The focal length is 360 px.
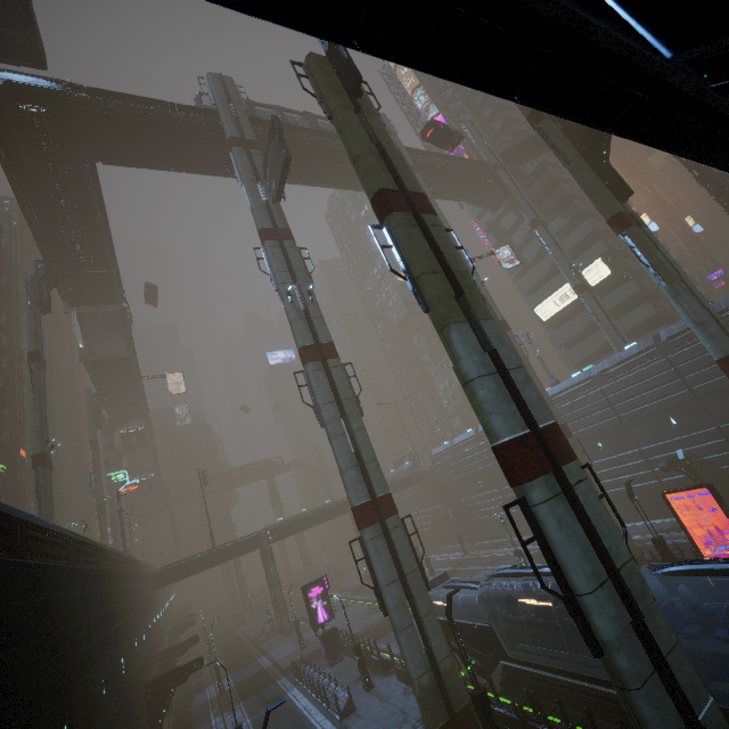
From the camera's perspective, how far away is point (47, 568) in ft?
35.2

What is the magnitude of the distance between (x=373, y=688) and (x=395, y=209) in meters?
27.4

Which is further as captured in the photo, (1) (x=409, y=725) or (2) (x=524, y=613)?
(1) (x=409, y=725)

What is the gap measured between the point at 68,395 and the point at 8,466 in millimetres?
40786

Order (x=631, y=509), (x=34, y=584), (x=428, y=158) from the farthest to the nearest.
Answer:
(x=428, y=158) > (x=631, y=509) > (x=34, y=584)

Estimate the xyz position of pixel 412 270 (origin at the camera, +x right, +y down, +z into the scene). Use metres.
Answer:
(1.51, -2.93, 11.35)

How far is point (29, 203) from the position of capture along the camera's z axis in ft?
97.4

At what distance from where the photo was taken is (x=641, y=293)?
41.2 meters

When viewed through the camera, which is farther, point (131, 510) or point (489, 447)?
point (131, 510)

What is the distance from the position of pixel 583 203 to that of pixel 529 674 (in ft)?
169

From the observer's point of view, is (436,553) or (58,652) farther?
(436,553)

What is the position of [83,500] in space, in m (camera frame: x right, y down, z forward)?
(-50.12, 24.30, 65.06)

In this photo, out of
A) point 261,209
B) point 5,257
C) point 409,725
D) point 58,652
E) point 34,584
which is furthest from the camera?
point 5,257

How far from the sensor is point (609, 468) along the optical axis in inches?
1363

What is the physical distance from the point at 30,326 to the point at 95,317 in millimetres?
12803

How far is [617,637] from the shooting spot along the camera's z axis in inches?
309

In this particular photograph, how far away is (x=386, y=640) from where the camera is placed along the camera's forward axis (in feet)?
107

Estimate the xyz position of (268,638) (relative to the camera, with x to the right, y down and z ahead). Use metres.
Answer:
(-11.94, 33.98, 45.22)

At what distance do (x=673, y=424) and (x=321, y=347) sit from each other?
29.8m

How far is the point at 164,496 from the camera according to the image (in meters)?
79.0

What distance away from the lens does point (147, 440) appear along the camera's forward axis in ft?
228

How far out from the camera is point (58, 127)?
25906 mm

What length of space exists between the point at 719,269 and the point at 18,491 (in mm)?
104212
